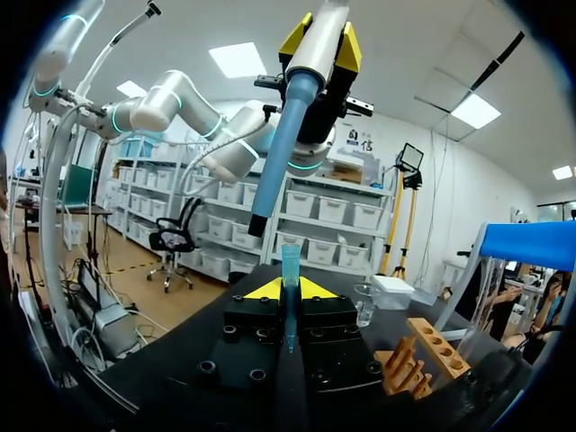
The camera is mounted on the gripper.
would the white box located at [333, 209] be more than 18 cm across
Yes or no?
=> yes
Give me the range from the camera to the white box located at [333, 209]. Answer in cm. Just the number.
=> 182
